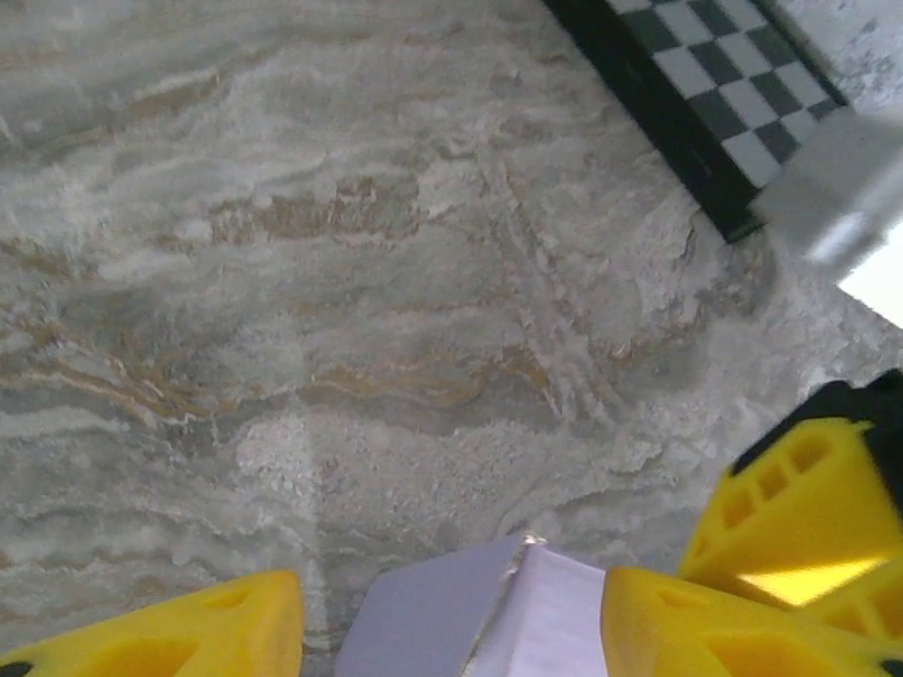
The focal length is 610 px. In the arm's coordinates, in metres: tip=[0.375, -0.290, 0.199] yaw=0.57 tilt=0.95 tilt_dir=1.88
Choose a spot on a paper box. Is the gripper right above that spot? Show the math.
Paper box: at (474, 649)
Where the gripper would land: (300, 648)
Gap right in the picture ≈ 0.022 m
Gap up in the picture ≈ -0.005 m
Picture right, in the arm's axes = (cos(yaw), sin(yaw)) = (cos(0.57), sin(0.57)) = (0.842, 0.540)
Picture up, in the arm's axes = (-sin(yaw), cos(yaw)) = (-0.540, 0.842)
Move = gap right * picture right + gap up * picture up = 0.022 * (0.842, 0.540) + (-0.005) * (-0.540, 0.842) = (0.021, 0.008) m
Target = tip + move = (0.375, -0.290) + (0.021, 0.008) = (0.396, -0.282) m
Distance to move = sqrt(0.021^2 + 0.008^2) = 0.022 m
Lined up (within 0.02 m)? 0.022 >= 0.02, so no
